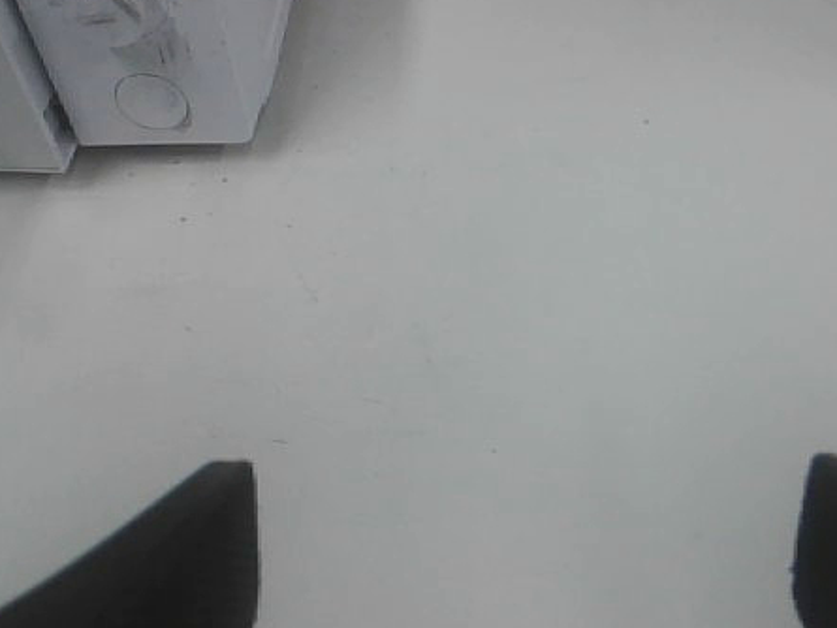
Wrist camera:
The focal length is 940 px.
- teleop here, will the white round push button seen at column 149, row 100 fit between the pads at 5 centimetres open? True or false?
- true
